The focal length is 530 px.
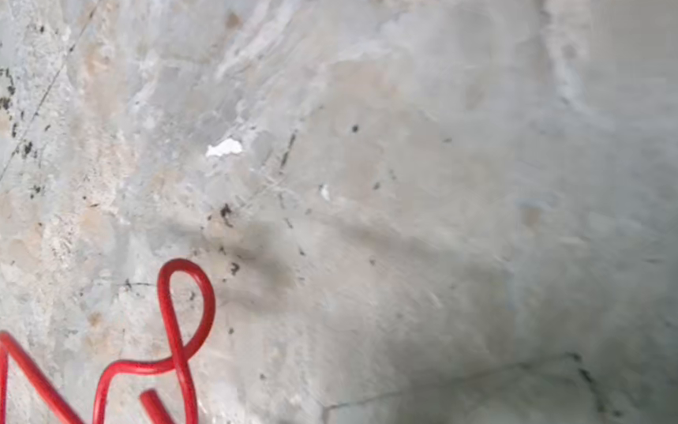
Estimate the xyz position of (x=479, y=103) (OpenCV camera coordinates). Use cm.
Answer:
(2.7, -2.1, 11.8)

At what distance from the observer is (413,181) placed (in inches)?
4.81

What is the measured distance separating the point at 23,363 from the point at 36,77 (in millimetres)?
94

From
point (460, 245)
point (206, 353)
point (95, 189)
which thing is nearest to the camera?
point (460, 245)

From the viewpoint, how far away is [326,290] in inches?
5.02

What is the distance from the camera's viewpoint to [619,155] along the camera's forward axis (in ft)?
0.358

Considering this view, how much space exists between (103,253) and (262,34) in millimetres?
78

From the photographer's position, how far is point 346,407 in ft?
0.406

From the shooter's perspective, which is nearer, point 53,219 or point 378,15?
point 378,15

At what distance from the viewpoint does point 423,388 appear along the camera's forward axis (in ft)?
0.387

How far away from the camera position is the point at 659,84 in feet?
0.354

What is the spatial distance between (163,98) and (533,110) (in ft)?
0.315

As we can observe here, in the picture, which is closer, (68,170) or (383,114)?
(383,114)

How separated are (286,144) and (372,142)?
0.022 metres

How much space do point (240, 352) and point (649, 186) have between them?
9.2cm

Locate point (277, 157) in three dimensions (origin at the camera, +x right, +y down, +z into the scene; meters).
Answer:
(-0.016, -0.013, 0.135)

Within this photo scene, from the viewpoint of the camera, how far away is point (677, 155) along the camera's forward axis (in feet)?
0.348

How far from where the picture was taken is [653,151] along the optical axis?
107mm

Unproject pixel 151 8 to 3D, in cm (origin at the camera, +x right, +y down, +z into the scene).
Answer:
(-5.8, -5.8, 15.5)

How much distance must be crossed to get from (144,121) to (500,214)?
10.1 centimetres

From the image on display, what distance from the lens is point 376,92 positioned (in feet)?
0.417

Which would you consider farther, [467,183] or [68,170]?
[68,170]

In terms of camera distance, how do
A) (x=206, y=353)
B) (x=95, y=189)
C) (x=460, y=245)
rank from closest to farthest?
1. (x=460, y=245)
2. (x=206, y=353)
3. (x=95, y=189)
